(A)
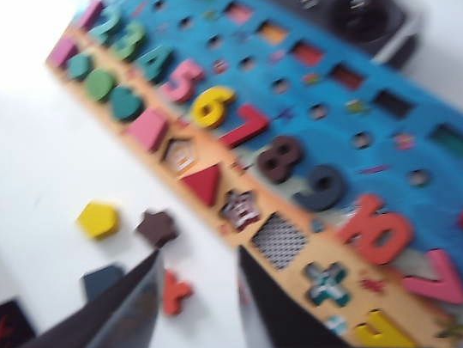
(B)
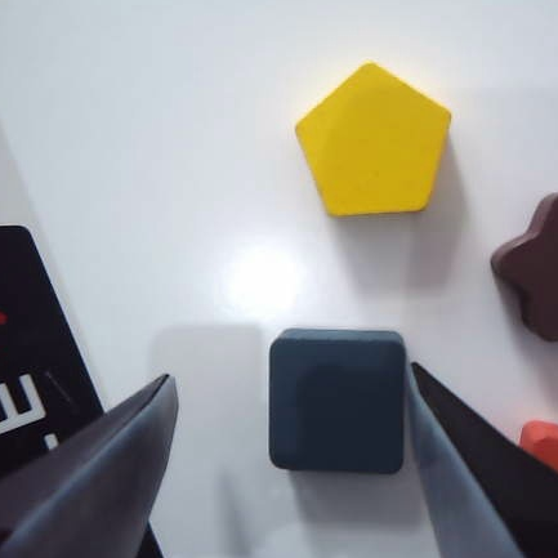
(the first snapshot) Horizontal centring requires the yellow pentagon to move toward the right.
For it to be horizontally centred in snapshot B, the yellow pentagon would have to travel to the left.
